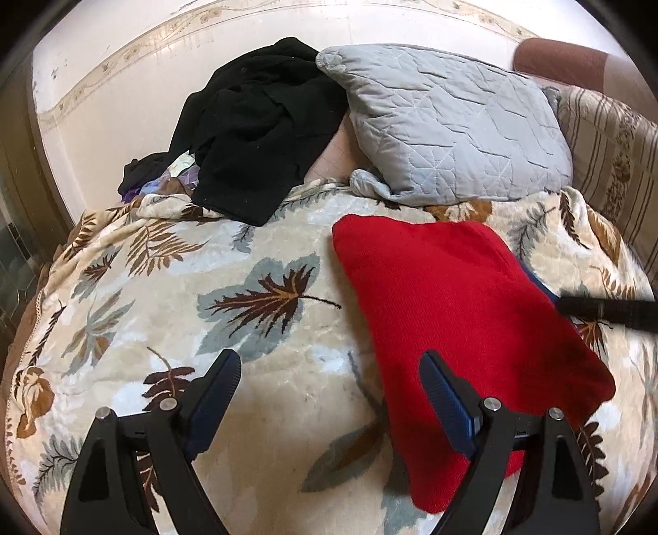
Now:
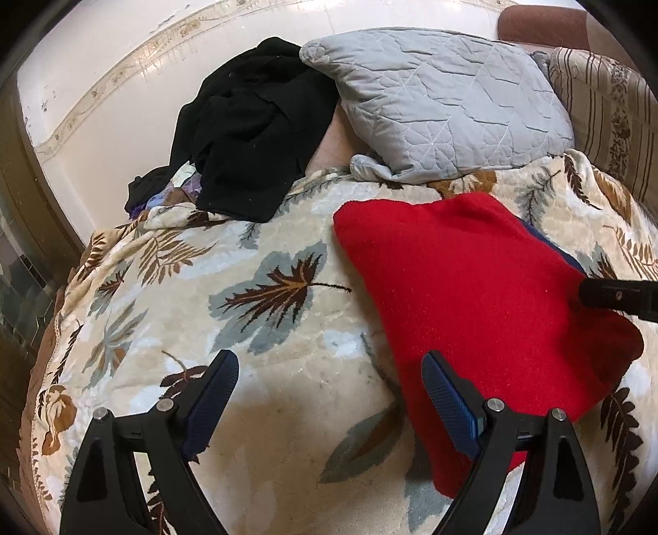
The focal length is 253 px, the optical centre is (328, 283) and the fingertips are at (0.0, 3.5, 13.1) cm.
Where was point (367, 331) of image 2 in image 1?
[355, 350]
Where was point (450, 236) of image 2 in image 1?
[445, 260]
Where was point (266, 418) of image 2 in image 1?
[250, 425]
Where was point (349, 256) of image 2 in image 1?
[345, 270]
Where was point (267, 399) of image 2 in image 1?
[252, 407]
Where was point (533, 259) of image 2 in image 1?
[519, 293]
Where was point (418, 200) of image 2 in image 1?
[415, 222]
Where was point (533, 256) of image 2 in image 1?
[520, 290]
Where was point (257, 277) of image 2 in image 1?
[248, 282]
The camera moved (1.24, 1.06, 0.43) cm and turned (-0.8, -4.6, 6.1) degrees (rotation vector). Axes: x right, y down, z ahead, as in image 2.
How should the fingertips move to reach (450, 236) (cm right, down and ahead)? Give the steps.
In image 1: (445, 260)
Lens distortion: too large to triangulate
Estimated depth ≈ 18.0 cm
Right of the camera ≈ 9.7 cm
Down from the camera ≈ -3.8 cm
From the fingertips = (right, down, depth) - fingertips = (9.7, -3.8, 18.0) - (0.0, 3.5, 13.1) = (9.7, -7.3, 4.9) cm
Between the fingers? no
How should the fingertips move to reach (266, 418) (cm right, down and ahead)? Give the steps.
In image 1: (250, 425)
Lens distortion: large, but it has little effect on this depth
Without the rotation = (250, 425) rotated by (0.8, 4.6, -6.1) degrees = (287, 424)
Disparity in x = 287 - 266 = 21 px
Pixels from centre = 287 - 328 = -41 px
Depth = (focal length * move right - pixels from centre * move ahead) / disparity = (253 * 1.24 - (-41) * 0.43) / 21 = (313.72 - (-17.63)) / 21 = 331.35 / 21 = 15.8 cm
Right of the camera ≈ -4.4 cm
Down from the camera ≈ 9.6 cm
From the fingertips = (right, down, depth) - fingertips = (-4.4, 9.6, 15.8) - (0.0, 3.5, 13.1) = (-4.4, 6.1, 2.7) cm
Between the fingers? no
